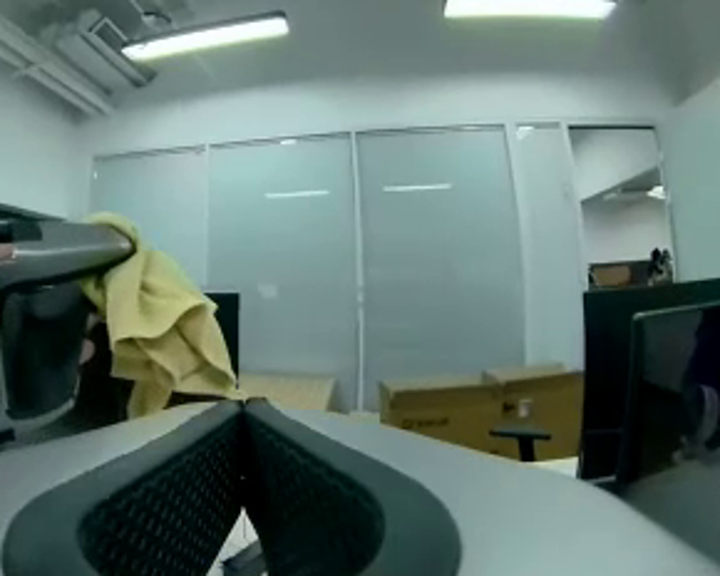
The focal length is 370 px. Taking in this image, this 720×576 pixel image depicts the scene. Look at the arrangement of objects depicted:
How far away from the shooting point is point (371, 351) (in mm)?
2802

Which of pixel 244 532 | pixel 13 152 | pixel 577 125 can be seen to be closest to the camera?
pixel 244 532

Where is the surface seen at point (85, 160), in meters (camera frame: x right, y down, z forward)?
(-2.505, -1.128, 2.708)

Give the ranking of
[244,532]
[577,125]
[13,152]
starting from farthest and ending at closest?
[577,125]
[13,152]
[244,532]

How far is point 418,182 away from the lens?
2772 millimetres

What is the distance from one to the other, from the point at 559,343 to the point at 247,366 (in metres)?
2.330

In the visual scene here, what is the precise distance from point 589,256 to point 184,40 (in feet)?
10.895

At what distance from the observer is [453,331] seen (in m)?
2.813

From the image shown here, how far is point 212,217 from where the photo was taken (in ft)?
9.032

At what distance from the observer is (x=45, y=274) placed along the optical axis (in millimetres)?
167

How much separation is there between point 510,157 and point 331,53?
1642 mm

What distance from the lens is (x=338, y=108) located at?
273.5cm

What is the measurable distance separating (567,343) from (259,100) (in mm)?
3042

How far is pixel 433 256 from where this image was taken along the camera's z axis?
2.792 metres

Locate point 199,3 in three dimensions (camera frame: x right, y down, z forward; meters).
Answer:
(-1.288, -2.471, 2.460)

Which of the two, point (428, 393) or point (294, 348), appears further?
point (294, 348)

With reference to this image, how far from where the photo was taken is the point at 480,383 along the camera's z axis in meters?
2.290

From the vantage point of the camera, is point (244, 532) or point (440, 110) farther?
point (440, 110)

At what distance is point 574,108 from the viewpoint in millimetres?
2763

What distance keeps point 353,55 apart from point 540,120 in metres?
1.569

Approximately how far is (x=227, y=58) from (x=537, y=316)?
10.651 feet

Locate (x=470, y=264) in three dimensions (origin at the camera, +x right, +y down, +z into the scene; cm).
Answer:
(80.4, -15.7, 279.7)

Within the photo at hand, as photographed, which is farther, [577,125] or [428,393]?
[577,125]
